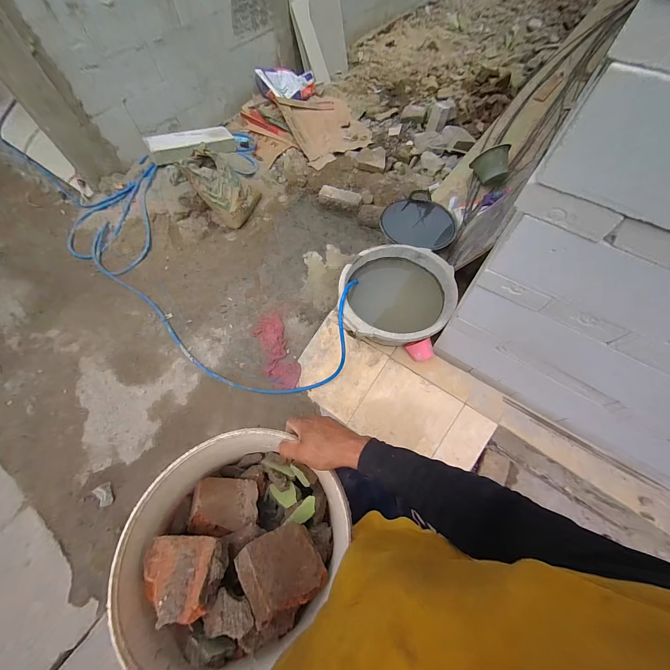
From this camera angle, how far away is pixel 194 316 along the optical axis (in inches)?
67.48

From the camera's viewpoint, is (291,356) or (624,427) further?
(291,356)

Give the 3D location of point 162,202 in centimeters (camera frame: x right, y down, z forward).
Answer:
(-121.4, -93.3, 200.7)

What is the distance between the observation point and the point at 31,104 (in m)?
1.624

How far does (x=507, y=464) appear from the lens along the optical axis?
4.232ft

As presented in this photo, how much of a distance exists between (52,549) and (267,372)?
43.60 inches

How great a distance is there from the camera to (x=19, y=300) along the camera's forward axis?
179.6 cm

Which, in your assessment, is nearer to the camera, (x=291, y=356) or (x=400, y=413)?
(x=400, y=413)

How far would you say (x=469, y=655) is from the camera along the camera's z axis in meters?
0.151

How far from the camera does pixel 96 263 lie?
1.898 m

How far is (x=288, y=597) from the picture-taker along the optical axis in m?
0.382

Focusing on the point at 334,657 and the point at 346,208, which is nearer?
the point at 334,657

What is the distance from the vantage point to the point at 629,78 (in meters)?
0.454

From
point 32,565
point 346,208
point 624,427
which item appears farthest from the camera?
point 346,208

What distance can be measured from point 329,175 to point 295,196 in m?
0.316

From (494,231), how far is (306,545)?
1.327 metres

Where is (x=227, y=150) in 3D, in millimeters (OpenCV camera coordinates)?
(-828, -1428, 2198)

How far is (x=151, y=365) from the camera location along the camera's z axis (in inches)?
60.58

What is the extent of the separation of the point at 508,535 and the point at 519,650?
22.6cm

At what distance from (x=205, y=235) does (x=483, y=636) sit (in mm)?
2314

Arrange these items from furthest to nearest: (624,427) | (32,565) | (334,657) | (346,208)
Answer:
(346,208) > (32,565) > (624,427) > (334,657)

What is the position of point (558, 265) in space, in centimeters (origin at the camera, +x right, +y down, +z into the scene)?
(58.2, -18.2, 74.1)

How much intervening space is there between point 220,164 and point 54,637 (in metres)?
2.424
